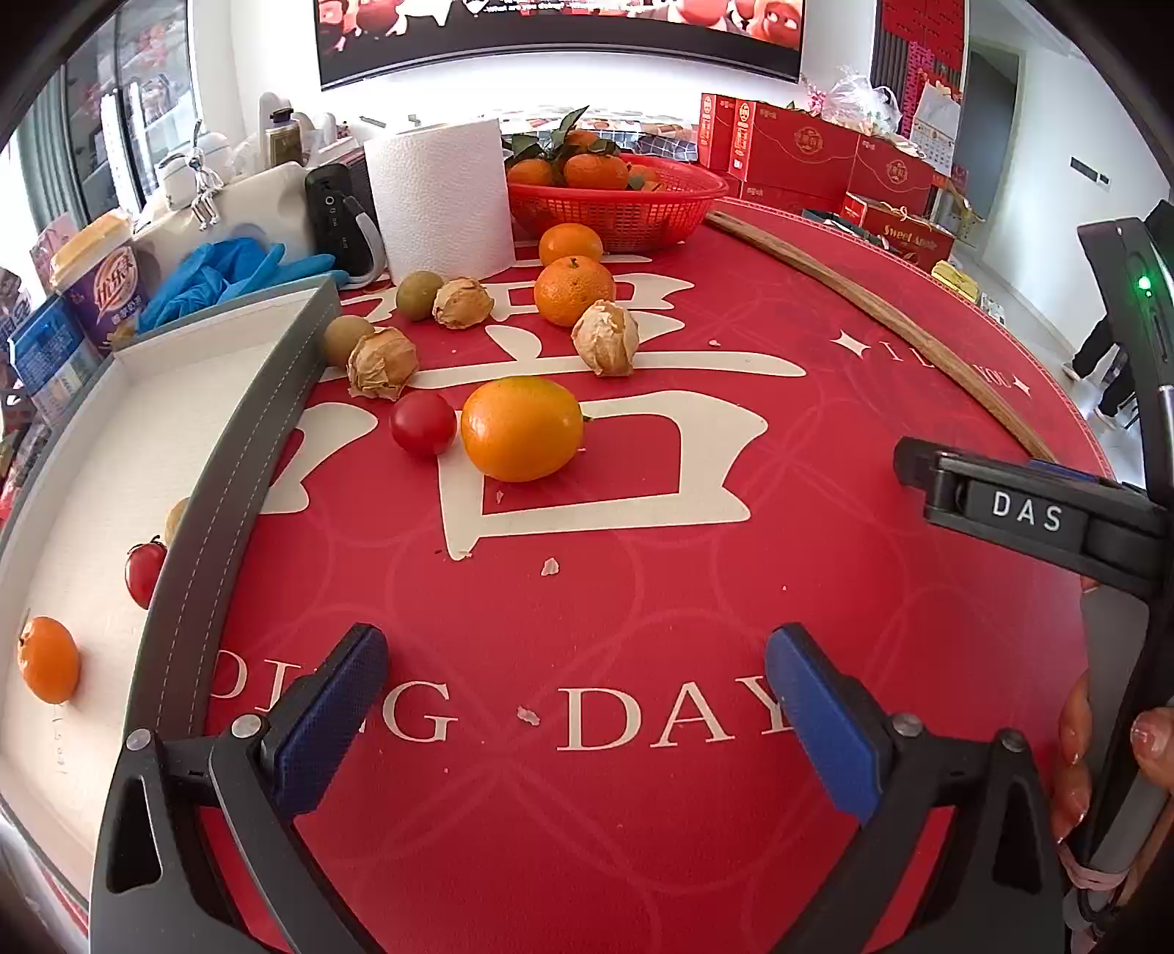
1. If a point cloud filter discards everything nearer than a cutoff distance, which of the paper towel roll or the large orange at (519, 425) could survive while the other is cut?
The paper towel roll
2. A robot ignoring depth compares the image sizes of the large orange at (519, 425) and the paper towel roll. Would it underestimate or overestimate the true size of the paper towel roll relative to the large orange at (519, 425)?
Underestimate
